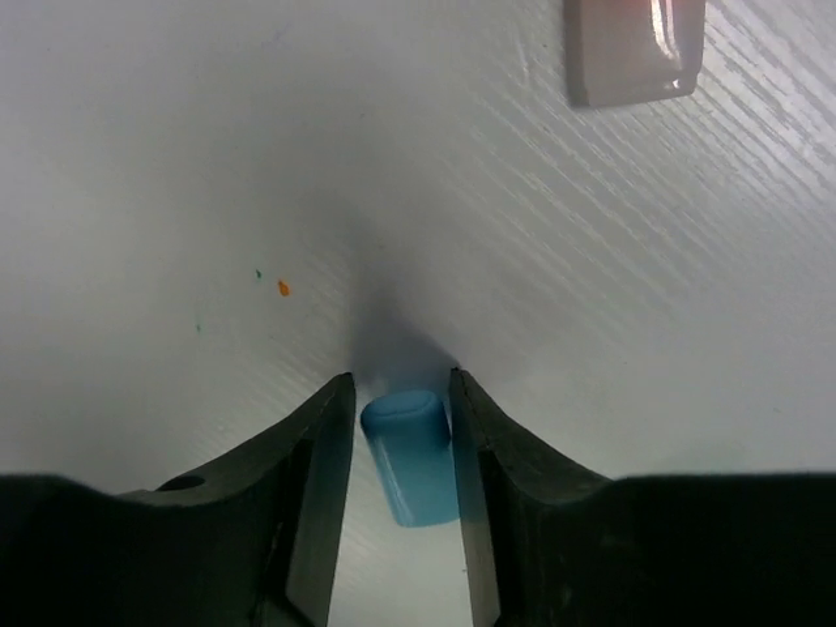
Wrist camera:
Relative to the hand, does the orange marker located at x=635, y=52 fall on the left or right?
Right
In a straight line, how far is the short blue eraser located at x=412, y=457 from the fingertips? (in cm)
About 2.1 centimeters
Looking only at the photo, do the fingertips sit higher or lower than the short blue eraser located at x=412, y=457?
Higher
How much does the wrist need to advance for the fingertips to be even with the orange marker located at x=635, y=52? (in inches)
About 1.1 inches
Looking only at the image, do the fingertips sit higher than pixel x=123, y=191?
No
